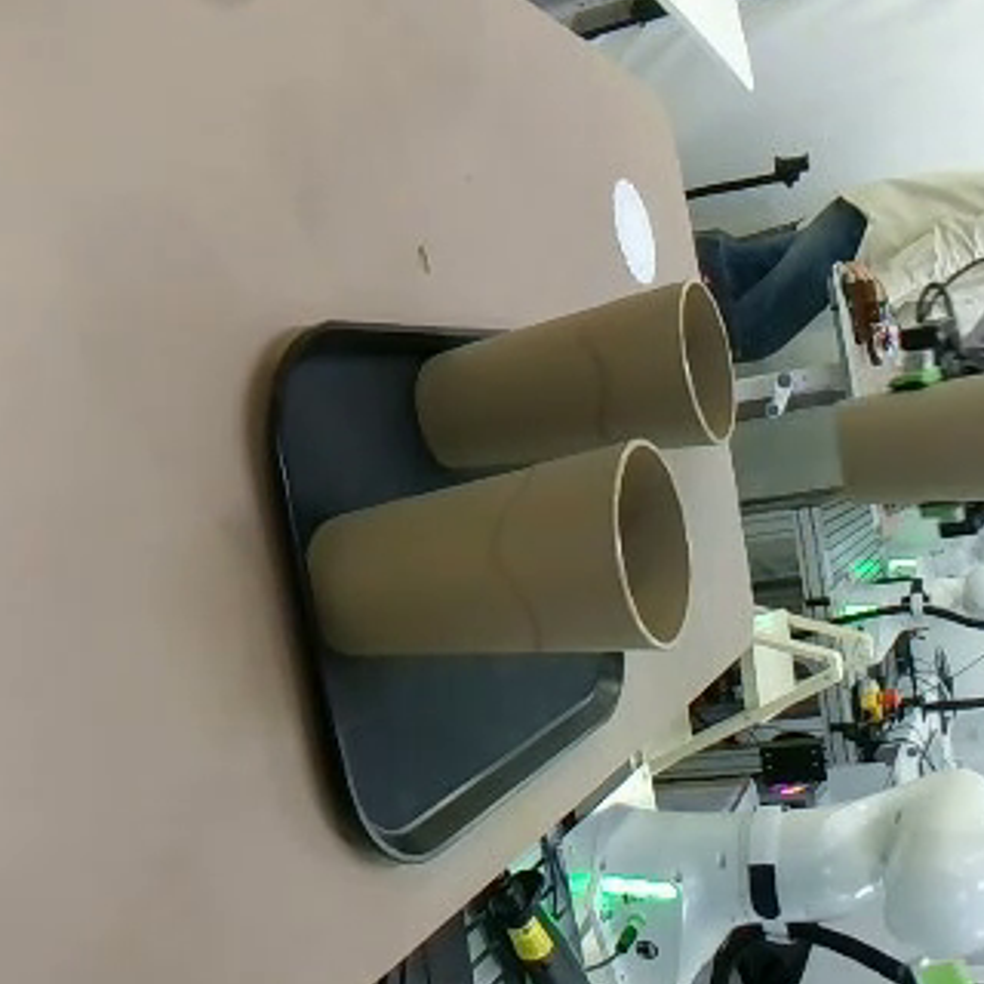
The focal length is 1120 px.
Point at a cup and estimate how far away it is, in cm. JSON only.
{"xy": [638, 364], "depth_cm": 51.5}
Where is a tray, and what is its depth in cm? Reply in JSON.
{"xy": [438, 733], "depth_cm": 57.6}
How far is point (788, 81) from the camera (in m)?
2.75
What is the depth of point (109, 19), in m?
0.37
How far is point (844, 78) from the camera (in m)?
2.72
